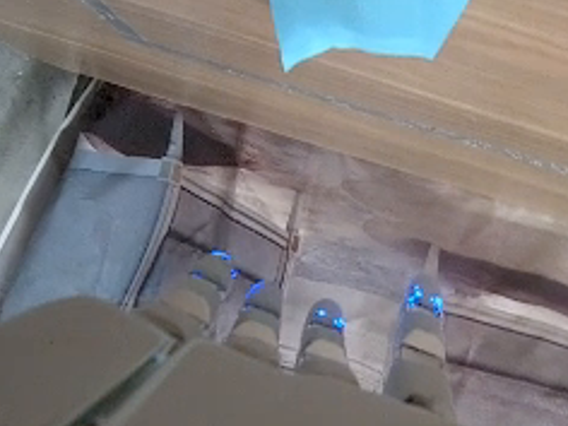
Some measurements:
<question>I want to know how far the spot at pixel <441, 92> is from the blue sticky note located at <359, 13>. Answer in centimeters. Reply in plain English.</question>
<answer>Between the spot at pixel <441, 92> and the blue sticky note located at <359, 13>, the distance is 10.8 centimeters.</answer>
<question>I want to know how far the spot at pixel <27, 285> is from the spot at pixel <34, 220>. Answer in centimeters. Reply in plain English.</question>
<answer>Between the spot at pixel <27, 285> and the spot at pixel <34, 220>, the distance is 6.9 centimeters.</answer>
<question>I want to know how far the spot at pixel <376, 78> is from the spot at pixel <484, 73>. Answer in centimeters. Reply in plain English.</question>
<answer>Between the spot at pixel <376, 78> and the spot at pixel <484, 73>, the distance is 8.2 centimeters.</answer>
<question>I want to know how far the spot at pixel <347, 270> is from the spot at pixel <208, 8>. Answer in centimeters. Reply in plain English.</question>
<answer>Between the spot at pixel <347, 270> and the spot at pixel <208, 8>, the distance is 40.9 centimeters.</answer>
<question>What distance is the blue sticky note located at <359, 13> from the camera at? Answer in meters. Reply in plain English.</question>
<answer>Relative to the camera, the blue sticky note located at <359, 13> sits at a depth of 0.218 meters.</answer>
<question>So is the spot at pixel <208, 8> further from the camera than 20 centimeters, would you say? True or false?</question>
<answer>true</answer>
